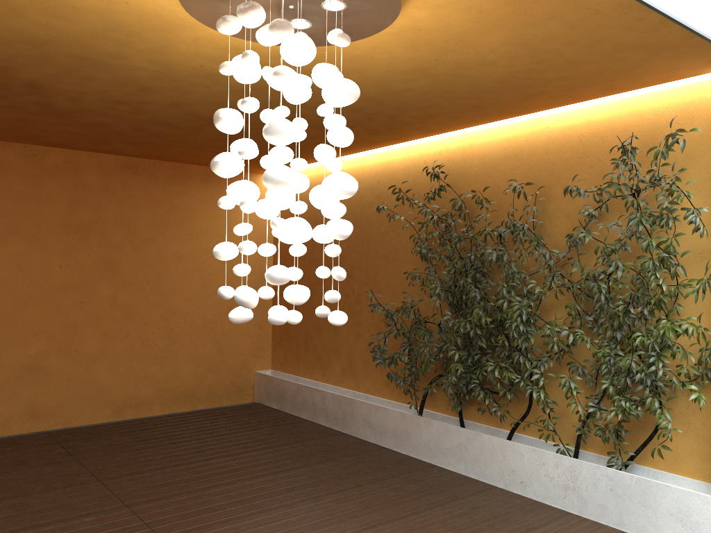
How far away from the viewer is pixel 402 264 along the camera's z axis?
6.23 m

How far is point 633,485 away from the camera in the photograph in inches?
160

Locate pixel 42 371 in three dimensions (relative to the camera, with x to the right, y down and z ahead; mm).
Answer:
(-3298, 1107, 6477)

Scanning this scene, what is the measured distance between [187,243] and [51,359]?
77.7 inches

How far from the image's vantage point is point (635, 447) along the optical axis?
432 cm

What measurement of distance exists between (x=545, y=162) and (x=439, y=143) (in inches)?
47.7

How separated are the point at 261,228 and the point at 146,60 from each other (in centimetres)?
441

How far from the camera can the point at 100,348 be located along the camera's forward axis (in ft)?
22.4

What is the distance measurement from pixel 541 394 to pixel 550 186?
1632mm

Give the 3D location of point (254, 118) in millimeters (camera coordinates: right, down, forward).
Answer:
(-848, -1244, 5168)

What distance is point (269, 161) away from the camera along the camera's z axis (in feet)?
9.09

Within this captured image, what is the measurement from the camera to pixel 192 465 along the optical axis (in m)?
5.39

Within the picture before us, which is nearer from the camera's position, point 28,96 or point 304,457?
point 28,96

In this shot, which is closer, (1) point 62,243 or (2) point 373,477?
(2) point 373,477

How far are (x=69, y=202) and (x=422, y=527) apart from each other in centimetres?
497

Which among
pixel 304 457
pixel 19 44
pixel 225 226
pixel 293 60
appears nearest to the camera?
pixel 293 60

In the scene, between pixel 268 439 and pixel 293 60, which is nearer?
pixel 293 60

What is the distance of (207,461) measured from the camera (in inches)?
216

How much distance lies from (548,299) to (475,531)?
6.08ft

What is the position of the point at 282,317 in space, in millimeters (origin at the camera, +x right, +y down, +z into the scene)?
(-291, 205, 2472)

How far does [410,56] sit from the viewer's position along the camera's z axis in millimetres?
3636

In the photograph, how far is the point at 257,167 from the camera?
7656mm

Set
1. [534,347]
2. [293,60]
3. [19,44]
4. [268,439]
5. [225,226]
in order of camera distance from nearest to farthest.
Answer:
[293,60] < [19,44] < [534,347] < [268,439] < [225,226]
